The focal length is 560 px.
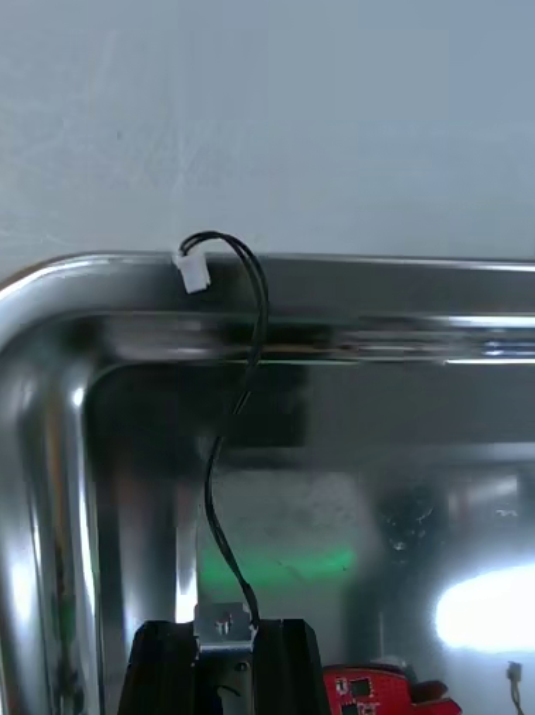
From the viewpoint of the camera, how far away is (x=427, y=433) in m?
0.16

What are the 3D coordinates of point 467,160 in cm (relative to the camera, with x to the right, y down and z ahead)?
(5.1, -5.0, 14.5)

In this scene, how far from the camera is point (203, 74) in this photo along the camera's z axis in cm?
13.2

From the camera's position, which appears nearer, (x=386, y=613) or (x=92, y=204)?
(x=92, y=204)

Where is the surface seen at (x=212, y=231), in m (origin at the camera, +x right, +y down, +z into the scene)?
(-0.014, -0.032, 0.140)

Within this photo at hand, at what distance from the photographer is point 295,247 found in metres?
0.14

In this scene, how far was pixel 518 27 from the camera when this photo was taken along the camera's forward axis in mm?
141

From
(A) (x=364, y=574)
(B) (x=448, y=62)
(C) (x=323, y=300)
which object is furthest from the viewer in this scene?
(A) (x=364, y=574)

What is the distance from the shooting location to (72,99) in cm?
12.9

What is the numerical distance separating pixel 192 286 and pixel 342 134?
0.06 m

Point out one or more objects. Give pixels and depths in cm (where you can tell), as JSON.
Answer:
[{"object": "thin black cable", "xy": [254, 335]}, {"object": "white connector", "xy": [192, 272], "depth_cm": 10.9}]

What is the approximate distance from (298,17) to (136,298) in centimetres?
7.9

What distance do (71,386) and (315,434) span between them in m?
0.07

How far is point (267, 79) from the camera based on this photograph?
13.4cm

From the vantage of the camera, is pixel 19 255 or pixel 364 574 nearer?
pixel 19 255

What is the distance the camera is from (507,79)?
0.14 meters

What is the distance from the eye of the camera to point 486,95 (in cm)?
14.3

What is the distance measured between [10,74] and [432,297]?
0.11 meters
